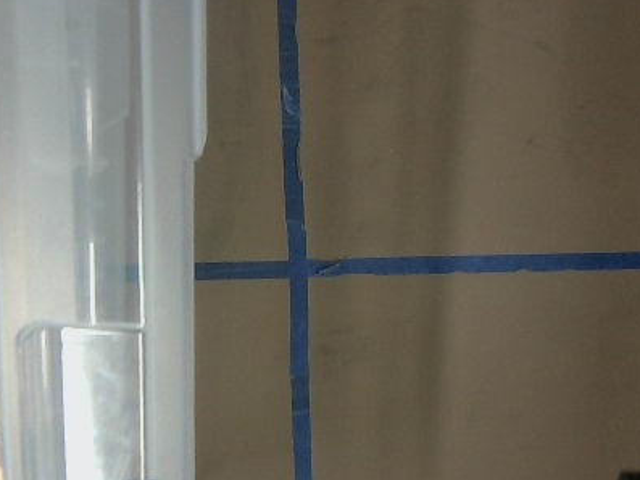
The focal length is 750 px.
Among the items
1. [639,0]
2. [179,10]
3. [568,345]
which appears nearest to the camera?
[179,10]

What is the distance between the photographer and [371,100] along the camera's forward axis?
1.266 ft

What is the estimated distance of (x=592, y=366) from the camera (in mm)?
419

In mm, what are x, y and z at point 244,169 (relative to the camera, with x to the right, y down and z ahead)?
(-40, -37, 393)

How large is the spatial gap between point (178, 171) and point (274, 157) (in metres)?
0.18

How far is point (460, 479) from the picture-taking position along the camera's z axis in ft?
1.43

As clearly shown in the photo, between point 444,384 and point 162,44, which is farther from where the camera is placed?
point 444,384

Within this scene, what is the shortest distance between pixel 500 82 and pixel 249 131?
0.13m

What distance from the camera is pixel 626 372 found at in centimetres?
42.0

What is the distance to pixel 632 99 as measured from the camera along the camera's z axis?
0.39m

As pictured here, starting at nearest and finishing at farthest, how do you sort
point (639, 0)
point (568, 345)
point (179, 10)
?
point (179, 10) → point (639, 0) → point (568, 345)

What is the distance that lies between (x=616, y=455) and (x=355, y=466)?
0.15 meters

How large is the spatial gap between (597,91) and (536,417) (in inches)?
7.25

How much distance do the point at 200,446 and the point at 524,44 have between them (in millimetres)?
282

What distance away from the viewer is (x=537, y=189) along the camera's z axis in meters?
0.40

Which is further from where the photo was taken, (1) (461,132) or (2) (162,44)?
(1) (461,132)

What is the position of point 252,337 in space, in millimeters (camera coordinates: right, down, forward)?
(-37, 54, 415)

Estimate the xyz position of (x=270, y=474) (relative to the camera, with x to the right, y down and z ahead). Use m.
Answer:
(-0.029, 0.134, 0.433)

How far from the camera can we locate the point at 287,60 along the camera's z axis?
381mm

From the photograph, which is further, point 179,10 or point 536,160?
point 536,160

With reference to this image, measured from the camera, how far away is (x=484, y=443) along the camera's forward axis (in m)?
0.43

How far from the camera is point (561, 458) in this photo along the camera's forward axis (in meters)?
0.43

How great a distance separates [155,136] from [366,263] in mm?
212
